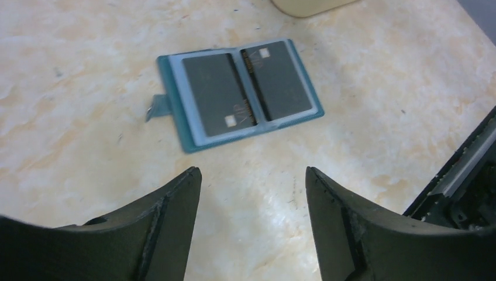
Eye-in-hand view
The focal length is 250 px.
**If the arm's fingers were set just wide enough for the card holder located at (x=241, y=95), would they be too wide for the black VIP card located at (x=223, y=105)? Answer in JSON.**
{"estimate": "yes"}

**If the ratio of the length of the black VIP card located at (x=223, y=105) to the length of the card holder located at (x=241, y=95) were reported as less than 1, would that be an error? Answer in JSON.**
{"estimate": "no"}

